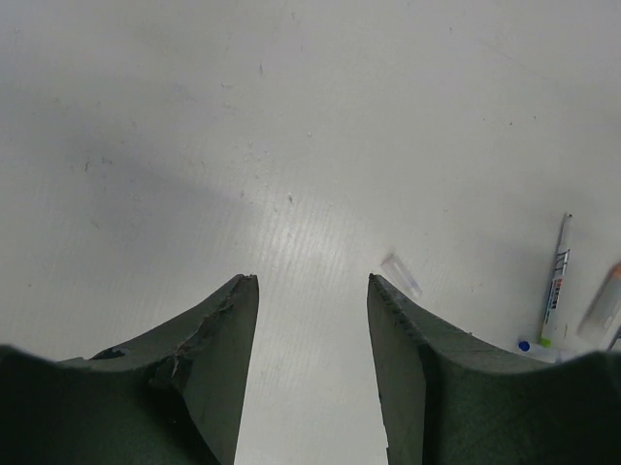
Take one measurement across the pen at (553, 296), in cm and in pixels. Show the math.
Real span ≈ 13.2 cm
Edges: (544, 346), (570, 214)
Span in pixels = √((570 − 544)² + (346 − 214)²) = 135 px
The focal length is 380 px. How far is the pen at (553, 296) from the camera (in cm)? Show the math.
Depth = focal length × real span / span in pixels = 380 × 13.2 / 135 = 37.2 cm
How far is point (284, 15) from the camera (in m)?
0.260
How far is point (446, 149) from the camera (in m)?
0.313
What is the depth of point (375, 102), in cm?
28.8
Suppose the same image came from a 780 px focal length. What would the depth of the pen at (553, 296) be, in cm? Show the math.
Depth = focal length × real span / span in pixels = 780 × 13.2 / 135 = 76.3 cm
